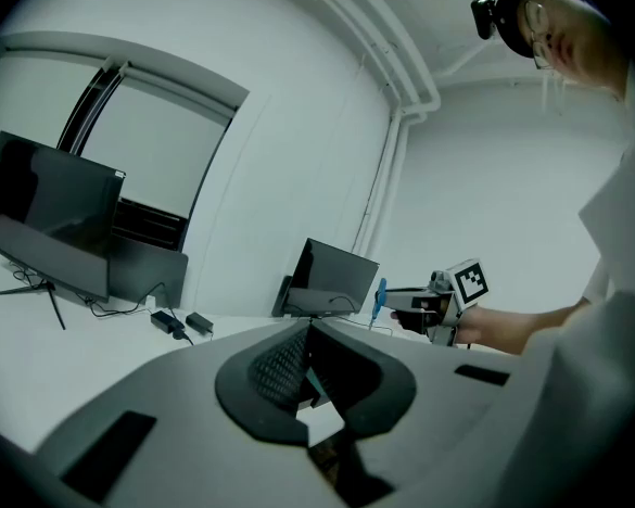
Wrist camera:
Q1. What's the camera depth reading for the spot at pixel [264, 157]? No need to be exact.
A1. 684 millimetres

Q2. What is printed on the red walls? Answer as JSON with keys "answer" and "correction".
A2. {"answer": null, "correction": "The walls are white, not red, and nothing is visibly printed on them."}

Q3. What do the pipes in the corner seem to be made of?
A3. They seem to be made of white-painted metal or plastic.

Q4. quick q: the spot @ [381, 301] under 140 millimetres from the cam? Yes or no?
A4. No

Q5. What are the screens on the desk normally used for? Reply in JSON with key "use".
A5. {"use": "displaying images from a computer"}

